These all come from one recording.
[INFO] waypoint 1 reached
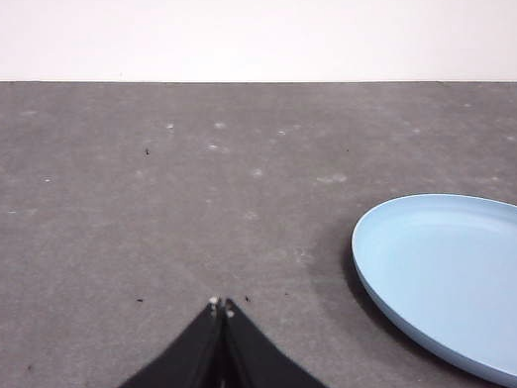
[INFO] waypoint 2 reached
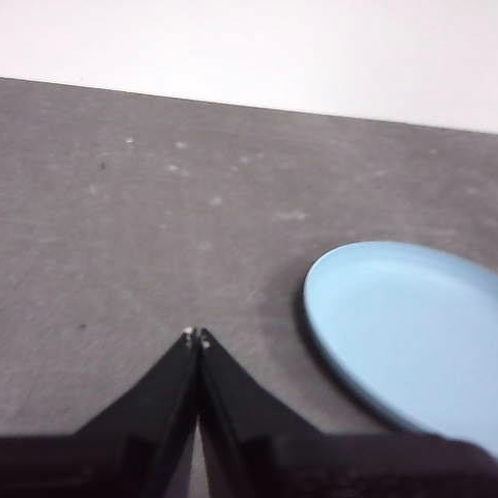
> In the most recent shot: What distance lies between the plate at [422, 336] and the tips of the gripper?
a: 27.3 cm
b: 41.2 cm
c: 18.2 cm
a
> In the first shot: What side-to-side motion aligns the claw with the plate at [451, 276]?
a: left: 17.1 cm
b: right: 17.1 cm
b
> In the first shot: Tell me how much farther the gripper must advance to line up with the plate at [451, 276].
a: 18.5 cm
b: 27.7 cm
a
